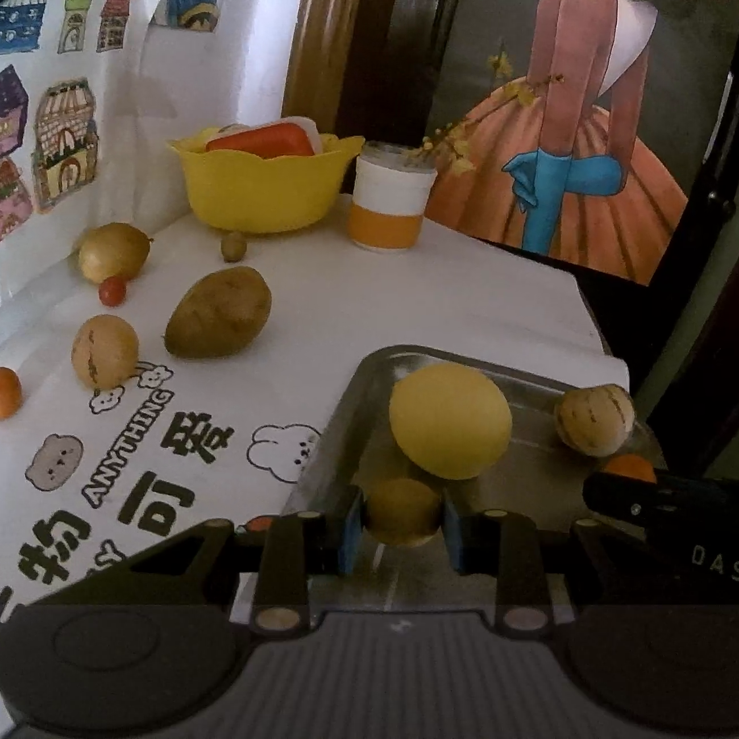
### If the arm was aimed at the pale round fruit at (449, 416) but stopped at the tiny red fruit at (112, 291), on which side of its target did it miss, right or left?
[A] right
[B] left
B

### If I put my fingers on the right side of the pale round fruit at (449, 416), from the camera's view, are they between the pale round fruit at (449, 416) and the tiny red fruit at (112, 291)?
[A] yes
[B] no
B

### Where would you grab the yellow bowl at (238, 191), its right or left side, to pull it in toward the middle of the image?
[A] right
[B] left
A

